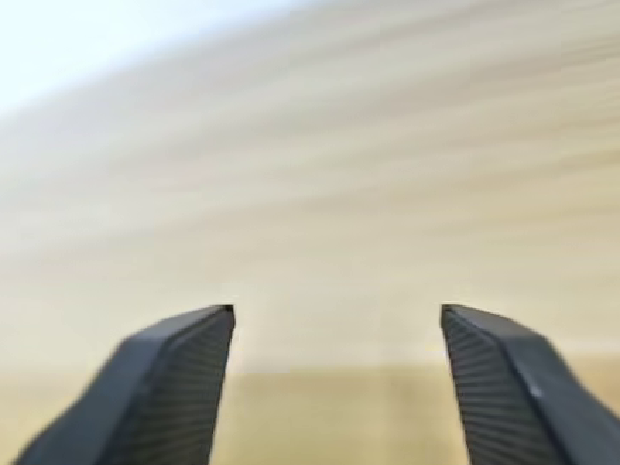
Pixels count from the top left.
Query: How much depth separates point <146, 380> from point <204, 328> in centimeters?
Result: Point <204, 328> sits 2.0 centimetres further back.
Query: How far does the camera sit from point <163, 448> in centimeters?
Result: Roughly 6.4 centimetres.
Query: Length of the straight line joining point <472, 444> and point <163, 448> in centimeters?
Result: I get 5.8 centimetres.
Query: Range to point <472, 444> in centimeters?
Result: Estimated at 8.1 centimetres.
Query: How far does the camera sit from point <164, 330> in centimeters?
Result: I'd say 7.8 centimetres.
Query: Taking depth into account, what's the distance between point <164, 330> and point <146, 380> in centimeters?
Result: I get 1.6 centimetres.
